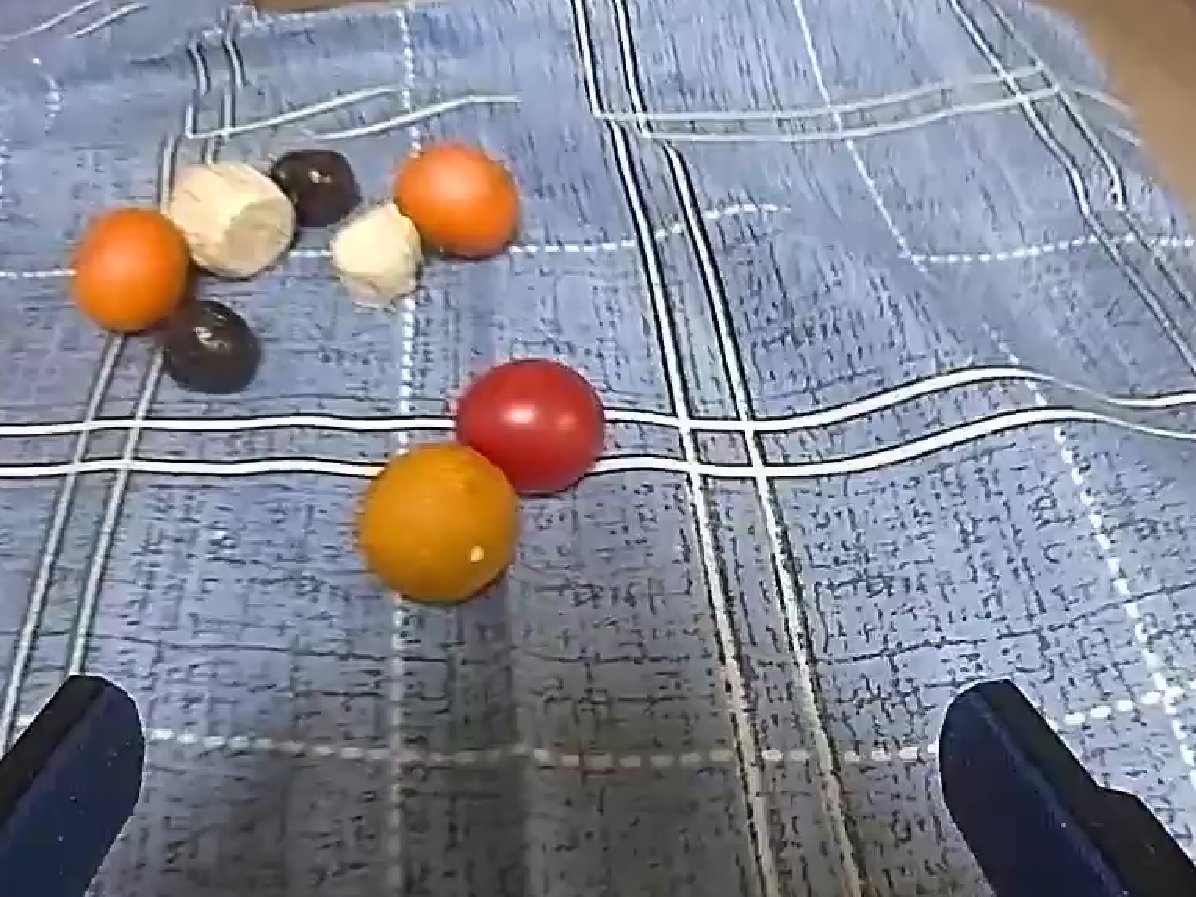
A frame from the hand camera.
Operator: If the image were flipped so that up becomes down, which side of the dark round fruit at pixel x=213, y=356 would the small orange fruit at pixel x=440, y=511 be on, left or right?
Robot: right
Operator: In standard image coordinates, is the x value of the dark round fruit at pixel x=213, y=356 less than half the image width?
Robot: yes
